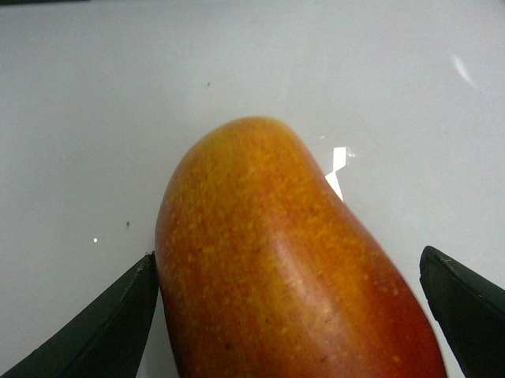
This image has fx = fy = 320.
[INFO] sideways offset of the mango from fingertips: Left 0.5 cm.
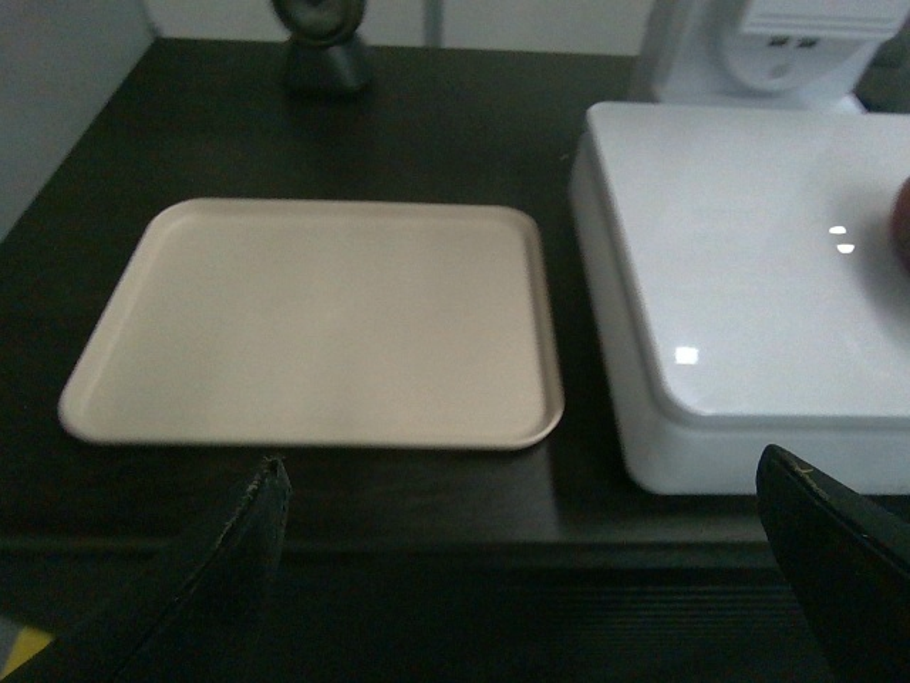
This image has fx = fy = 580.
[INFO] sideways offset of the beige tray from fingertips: Left 14.4 cm.
